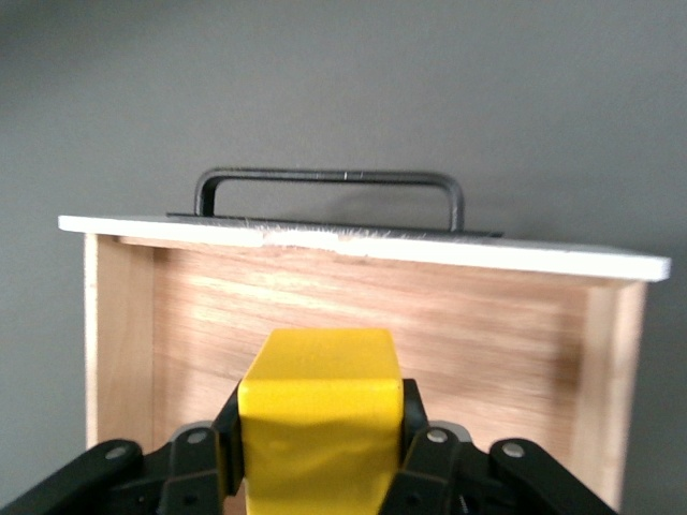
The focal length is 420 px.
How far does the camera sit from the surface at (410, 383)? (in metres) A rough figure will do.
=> 0.15 m
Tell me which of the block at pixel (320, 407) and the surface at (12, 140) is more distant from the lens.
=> the surface at (12, 140)
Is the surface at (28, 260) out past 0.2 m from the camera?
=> yes
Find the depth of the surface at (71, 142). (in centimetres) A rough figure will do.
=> 45 cm
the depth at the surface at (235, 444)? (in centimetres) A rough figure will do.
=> 13 cm
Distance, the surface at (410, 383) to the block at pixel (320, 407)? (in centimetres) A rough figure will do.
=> 4 cm
